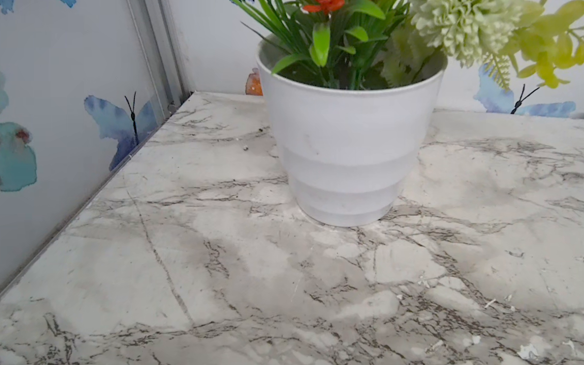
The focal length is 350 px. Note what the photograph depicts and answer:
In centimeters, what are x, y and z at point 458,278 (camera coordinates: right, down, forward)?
(12.0, 6.4, 23.2)

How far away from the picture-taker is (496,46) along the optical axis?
19.0 centimetres

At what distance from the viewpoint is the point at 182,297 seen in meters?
0.241

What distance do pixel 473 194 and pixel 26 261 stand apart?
16.21 inches

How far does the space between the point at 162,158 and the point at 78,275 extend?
14.3 centimetres

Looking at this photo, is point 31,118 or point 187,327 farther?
point 31,118

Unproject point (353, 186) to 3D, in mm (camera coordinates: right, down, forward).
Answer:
(44, 4, 239)

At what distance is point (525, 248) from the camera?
0.247 m

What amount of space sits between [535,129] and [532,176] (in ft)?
0.326

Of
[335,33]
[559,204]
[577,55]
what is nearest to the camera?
[335,33]

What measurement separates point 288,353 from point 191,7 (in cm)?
42.1

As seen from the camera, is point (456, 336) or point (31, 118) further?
point (31, 118)

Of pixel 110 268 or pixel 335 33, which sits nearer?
pixel 335 33

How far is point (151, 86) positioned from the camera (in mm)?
510

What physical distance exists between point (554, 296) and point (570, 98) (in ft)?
1.085

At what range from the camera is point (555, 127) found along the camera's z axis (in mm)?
382

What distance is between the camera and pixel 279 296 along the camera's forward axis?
0.766 feet

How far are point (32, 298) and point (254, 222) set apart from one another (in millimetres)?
154

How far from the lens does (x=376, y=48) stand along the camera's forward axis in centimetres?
22.8

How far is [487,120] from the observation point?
15.86 inches

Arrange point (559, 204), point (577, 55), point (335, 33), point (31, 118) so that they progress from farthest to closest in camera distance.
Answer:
point (31, 118), point (559, 204), point (577, 55), point (335, 33)

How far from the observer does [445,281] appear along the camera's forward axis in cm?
23.1

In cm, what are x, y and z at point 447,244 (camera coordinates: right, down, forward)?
(12.2, 4.6, 25.6)
